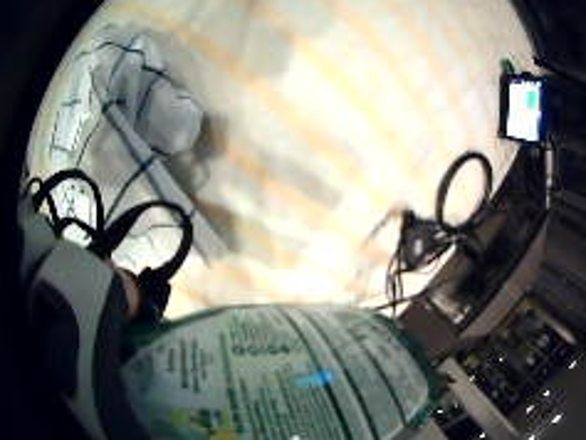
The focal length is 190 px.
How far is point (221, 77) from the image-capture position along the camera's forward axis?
0.474 ft

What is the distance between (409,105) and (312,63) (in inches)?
4.87

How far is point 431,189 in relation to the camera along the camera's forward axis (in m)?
0.227

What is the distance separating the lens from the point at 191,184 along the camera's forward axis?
18.5 centimetres

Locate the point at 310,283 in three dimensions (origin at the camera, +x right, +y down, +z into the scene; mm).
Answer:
(24, 93, 266)

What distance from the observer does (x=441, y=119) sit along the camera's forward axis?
182 mm

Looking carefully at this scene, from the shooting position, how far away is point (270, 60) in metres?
0.143

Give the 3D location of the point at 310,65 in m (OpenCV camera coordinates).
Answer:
(0.013, -0.153, 0.149)

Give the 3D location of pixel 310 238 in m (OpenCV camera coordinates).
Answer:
(0.021, 0.023, 0.235)

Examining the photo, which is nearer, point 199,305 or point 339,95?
point 339,95

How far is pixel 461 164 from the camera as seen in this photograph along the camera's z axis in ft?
0.669

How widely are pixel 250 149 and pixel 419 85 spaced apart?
0.216 m

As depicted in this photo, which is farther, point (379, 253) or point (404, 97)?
point (379, 253)

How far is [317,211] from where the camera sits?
0.220m

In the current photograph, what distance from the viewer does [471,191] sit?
24.0cm

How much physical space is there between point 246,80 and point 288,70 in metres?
0.041

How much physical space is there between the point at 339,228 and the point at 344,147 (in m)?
0.101

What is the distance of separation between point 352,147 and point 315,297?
0.227 metres

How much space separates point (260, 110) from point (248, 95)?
0.76 inches

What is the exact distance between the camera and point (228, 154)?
179 millimetres

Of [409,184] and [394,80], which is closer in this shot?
[394,80]
